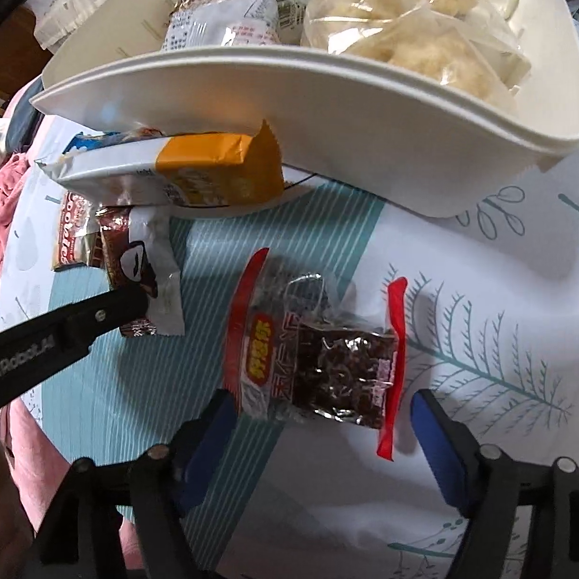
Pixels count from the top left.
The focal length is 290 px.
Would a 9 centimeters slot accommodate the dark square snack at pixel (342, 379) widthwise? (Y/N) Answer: Y
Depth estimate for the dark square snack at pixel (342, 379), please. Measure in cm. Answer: 11.8
